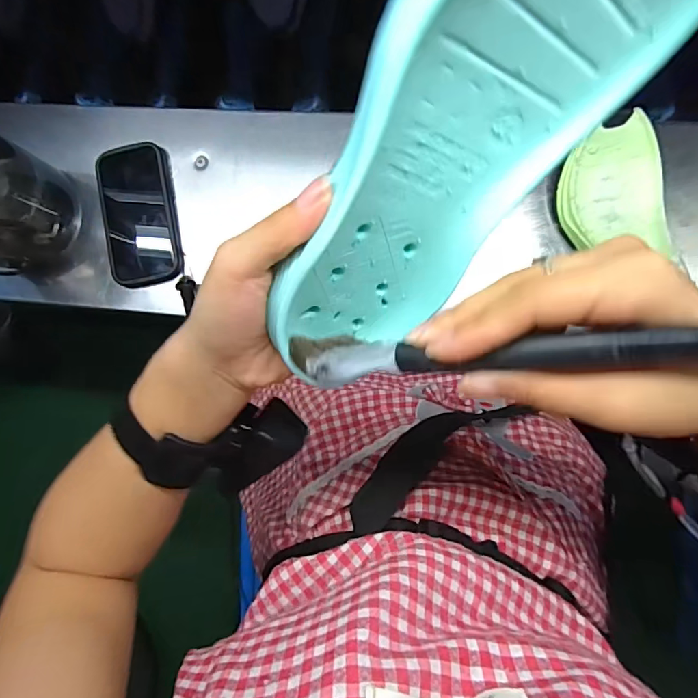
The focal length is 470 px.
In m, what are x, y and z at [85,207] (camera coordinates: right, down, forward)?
(-0.301, -0.162, 0.502)

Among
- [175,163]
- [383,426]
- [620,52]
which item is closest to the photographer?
[620,52]

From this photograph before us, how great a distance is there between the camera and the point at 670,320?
0.158 m

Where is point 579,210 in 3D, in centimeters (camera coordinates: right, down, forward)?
(22.2, -13.7, 46.6)

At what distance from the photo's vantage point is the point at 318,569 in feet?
0.969

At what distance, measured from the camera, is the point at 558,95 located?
0.177 m

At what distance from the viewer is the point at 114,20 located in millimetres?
538

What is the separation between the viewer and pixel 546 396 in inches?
7.18

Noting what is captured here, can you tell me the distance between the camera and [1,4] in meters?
0.541

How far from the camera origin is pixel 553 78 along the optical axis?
173 millimetres

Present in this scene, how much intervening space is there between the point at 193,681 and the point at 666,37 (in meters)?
0.323

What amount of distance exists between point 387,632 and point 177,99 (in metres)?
0.601

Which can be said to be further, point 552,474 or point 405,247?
point 552,474

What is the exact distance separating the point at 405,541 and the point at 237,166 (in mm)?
414

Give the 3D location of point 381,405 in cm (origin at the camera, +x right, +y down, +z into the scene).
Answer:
(2.8, 5.0, 43.7)

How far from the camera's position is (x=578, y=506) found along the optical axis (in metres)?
0.395

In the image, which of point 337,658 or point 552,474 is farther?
point 552,474

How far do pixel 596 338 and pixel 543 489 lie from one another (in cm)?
25.3

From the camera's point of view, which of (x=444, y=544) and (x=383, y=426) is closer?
(x=444, y=544)

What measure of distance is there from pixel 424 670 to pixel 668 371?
5.81 inches

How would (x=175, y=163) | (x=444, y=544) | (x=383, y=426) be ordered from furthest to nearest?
1. (x=175, y=163)
2. (x=383, y=426)
3. (x=444, y=544)

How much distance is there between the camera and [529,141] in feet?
0.609

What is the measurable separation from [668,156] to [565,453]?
0.303 meters
